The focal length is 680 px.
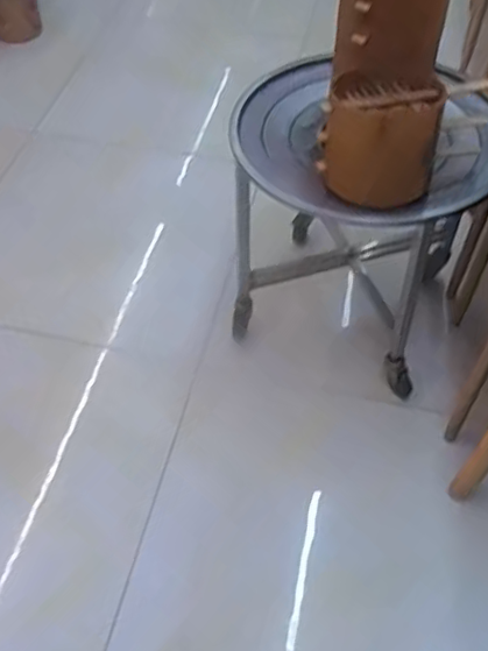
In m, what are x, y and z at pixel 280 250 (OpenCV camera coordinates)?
(0.098, -0.204, 1.861)

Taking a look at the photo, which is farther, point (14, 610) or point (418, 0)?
point (14, 610)

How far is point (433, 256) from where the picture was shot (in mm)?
1707

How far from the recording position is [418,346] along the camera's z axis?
1.706 m

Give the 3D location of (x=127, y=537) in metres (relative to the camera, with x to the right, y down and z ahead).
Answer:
(-0.237, 0.431, 1.360)

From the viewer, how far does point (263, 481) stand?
1.413 m

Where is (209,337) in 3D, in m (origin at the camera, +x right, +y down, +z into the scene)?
(-0.084, 0.028, 1.614)

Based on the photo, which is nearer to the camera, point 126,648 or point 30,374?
point 126,648

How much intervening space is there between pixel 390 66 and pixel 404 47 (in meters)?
0.039

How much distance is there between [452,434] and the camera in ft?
4.787

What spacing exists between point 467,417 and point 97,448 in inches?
32.01

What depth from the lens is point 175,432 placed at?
4.843 feet

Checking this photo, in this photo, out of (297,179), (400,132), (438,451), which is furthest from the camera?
(438,451)

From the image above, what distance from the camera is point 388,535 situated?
139.3cm

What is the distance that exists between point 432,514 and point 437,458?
0.380 ft

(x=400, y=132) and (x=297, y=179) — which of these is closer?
(x=400, y=132)

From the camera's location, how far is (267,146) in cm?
138.9

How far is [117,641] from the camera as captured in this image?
4.113 ft

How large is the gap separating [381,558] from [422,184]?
2.441 feet

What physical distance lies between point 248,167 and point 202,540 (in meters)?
0.742

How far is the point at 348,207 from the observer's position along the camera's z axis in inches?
50.00

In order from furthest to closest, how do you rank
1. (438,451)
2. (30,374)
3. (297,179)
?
(30,374) > (438,451) > (297,179)

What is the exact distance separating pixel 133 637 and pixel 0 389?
69.5 centimetres
